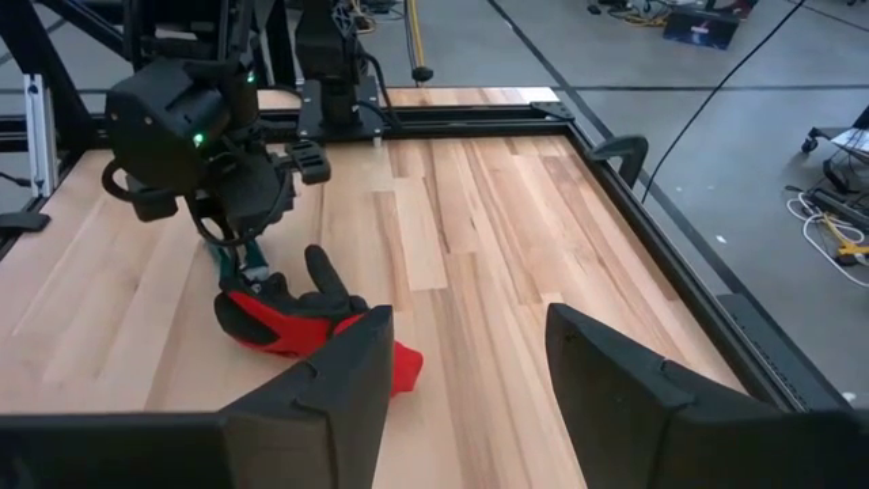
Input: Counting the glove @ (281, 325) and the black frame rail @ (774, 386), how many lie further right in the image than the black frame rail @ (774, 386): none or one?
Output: none
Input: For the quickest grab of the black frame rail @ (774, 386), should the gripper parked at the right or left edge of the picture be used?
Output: right
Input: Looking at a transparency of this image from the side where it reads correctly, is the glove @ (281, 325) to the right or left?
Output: left
